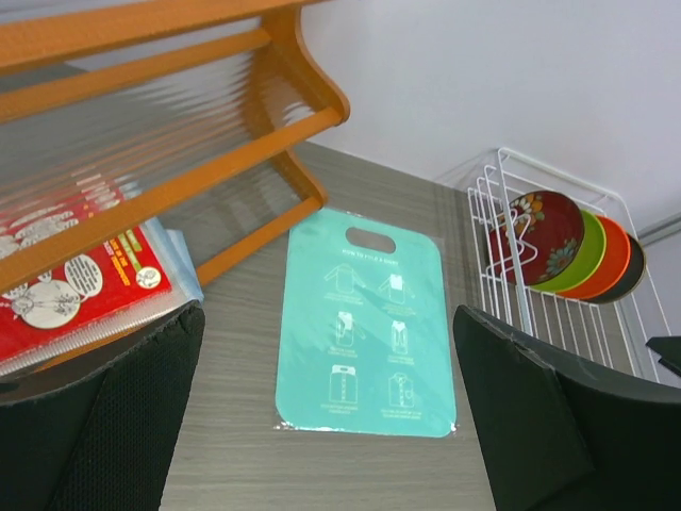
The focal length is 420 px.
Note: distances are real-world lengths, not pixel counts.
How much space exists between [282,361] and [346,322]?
4.02 inches

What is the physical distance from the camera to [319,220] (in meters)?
0.60

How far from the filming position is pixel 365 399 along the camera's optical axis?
0.51 meters

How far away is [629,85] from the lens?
1.816 feet

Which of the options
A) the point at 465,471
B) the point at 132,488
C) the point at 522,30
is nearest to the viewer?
the point at 132,488

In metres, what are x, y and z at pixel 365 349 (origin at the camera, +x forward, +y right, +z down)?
(0.542, 0.031, 0.119)

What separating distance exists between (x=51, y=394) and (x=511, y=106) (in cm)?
64.1

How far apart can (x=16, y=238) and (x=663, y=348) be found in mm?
647

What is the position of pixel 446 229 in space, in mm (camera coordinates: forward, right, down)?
(702, 176, -48)

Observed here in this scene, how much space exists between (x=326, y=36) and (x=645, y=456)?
531 mm

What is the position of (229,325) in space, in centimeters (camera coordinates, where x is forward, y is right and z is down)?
(48.1, -12.9, 7.8)

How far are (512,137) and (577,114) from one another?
92mm

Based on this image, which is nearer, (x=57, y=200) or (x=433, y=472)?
(x=57, y=200)

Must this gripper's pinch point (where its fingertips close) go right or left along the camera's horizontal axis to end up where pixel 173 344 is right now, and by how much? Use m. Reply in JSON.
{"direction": "left", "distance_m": 0.045}

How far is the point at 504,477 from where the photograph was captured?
4.20 inches

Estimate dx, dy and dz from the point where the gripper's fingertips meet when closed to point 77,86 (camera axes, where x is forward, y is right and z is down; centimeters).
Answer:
(19.7, -21.8, -16.2)

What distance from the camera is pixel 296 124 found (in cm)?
44.5

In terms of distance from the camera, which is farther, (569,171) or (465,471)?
(569,171)

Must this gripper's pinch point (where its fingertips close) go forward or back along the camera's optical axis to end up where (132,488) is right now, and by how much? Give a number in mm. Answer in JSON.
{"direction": "back", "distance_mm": 54}

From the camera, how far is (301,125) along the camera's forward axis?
44.7 centimetres

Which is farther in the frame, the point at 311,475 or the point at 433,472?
the point at 433,472

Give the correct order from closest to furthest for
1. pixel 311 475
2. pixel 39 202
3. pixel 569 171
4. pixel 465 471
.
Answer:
1. pixel 39 202
2. pixel 311 475
3. pixel 465 471
4. pixel 569 171

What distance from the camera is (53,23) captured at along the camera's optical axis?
0.21 metres

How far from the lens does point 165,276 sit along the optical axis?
0.43m

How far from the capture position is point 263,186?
0.58m

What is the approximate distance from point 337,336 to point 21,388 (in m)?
0.47

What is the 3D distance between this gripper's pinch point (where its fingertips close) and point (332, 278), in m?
0.42
